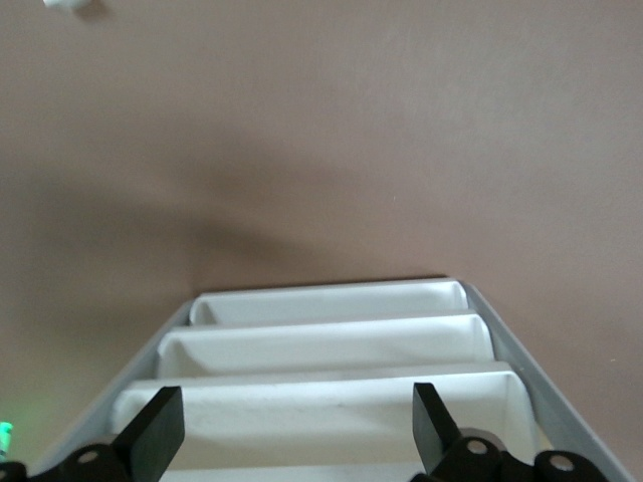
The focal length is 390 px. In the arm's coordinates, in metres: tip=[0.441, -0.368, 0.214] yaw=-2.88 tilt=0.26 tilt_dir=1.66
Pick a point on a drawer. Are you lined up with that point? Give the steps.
Drawer: at (322, 397)
Where the gripper would land: (323, 233)
Gap right in the image ≈ 0.005 m
Gap up in the image ≈ -0.058 m
Image right, in the arm's axes = (cos(yaw), sin(yaw)) = (cos(-2.88), sin(-2.88)) = (-0.966, -0.259)
Image up, in the arm's axes = (-sin(yaw), cos(yaw)) = (0.259, -0.966)
Move = gap right × image right + gap up × image up = 0.005 × (-0.966, -0.259) + (-0.058) × (0.259, -0.966) = (-0.020, 0.055) m
Goal = tip + move = (0.441, -0.368) + (-0.020, 0.055) = (0.421, -0.313) m
Length of the move = √((-0.020)² + 0.055²) = 0.059 m
Lined up (within 0.02 m)? 0.059 ≥ 0.02, so no
